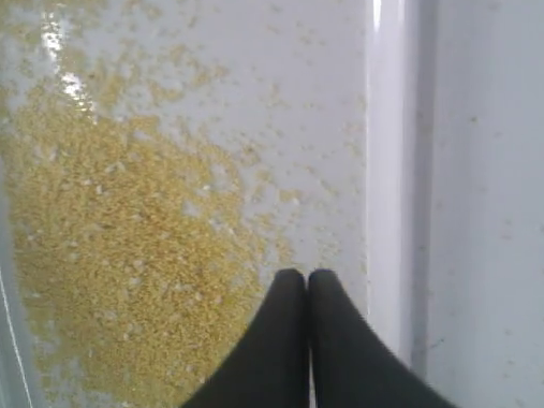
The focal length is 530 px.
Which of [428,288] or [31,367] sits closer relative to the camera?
[428,288]

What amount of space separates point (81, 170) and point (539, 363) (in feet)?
0.690

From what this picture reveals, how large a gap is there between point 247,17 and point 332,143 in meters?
0.059

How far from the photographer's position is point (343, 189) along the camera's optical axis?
0.706 ft

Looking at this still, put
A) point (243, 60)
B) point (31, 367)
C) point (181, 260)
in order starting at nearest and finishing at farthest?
point (243, 60) → point (181, 260) → point (31, 367)

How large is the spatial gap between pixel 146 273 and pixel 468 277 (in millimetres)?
138

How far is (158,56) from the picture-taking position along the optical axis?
21.3 cm

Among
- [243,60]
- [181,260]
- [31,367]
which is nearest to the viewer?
[243,60]

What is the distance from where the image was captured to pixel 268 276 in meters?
0.230

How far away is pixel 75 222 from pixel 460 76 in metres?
0.172

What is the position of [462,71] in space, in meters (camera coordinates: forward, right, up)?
(0.197, 0.073, 0.050)

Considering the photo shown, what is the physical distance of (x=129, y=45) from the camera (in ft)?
0.702

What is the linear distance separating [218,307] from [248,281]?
1.9cm

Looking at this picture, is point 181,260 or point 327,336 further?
point 181,260

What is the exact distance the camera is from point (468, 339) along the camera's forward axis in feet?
0.735

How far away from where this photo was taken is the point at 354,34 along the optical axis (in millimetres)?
200

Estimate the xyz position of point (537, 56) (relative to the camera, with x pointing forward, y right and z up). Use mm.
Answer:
(192, 98, 55)

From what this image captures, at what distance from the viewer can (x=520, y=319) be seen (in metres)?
0.218

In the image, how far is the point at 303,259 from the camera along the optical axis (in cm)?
22.6

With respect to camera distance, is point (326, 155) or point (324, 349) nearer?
point (324, 349)

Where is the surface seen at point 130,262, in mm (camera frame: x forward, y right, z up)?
(237, -62, -26)

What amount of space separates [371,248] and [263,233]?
0.046 metres

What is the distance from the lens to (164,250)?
233mm
